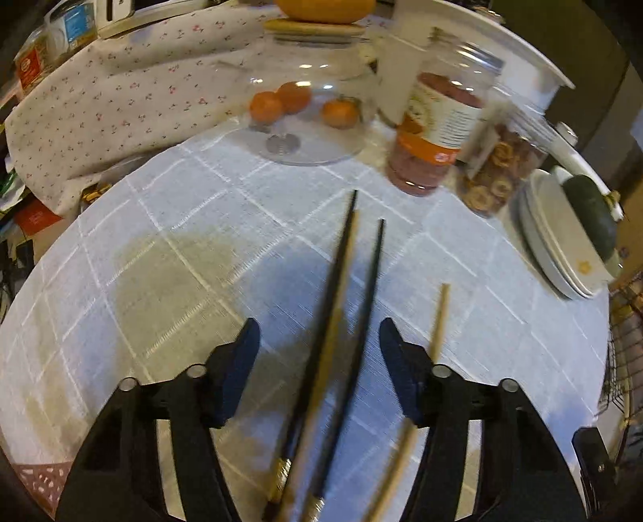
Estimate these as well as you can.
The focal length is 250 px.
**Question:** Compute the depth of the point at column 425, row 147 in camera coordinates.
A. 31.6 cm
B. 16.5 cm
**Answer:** B

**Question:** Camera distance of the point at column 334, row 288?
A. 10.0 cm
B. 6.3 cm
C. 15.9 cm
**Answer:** C

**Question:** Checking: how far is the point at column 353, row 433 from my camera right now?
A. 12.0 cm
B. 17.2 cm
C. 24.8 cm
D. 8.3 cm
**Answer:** A

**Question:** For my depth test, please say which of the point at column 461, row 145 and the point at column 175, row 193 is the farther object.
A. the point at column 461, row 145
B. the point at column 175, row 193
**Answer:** B

